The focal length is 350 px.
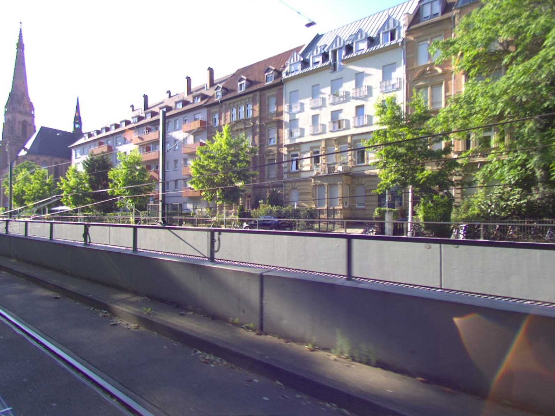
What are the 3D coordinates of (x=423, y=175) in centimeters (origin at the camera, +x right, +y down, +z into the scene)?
(721, -159, 1780)

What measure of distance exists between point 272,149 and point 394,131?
19.1m

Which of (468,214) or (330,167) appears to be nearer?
(468,214)

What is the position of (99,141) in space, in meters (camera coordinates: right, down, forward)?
(-33.87, -12.28, 63.45)

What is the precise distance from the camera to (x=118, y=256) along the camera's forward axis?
21382mm

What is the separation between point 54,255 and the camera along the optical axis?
7542 millimetres

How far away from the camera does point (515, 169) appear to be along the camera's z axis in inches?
853

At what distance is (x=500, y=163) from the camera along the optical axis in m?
23.2

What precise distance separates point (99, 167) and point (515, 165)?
5212 cm

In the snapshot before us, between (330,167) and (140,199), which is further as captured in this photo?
(140,199)

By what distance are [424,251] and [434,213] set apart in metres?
13.1

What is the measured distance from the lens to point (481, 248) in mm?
9585

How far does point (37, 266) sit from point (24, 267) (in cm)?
31

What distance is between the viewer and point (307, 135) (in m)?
35.2

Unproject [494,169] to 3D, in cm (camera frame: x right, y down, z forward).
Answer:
(1422, -246, 2391)

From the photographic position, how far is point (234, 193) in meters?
27.5

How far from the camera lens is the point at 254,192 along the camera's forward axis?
128 ft

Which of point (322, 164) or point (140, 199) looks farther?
point (140, 199)

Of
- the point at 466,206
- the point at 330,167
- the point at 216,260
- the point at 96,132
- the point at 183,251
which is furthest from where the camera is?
the point at 96,132

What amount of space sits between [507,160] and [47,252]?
83.8 ft

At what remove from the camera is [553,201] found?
19553 millimetres

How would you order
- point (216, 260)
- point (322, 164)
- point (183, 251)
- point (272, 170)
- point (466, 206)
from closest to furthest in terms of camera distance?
point (216, 260)
point (183, 251)
point (466, 206)
point (322, 164)
point (272, 170)

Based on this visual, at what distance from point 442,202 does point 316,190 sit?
12.4 metres
